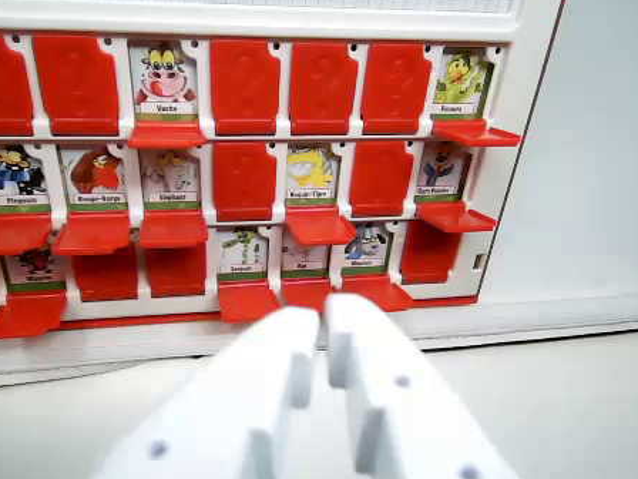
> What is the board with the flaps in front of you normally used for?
It is used to play a guessing game in which players flip flaps to rule out characters.
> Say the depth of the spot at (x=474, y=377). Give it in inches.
11.4 inches
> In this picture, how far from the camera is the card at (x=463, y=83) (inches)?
9.0 inches
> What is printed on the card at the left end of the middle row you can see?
It has a cartoon penguin with a name label below it.
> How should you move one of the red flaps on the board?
Tilt it gently on its hinge.
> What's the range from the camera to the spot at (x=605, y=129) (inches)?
10.4 inches
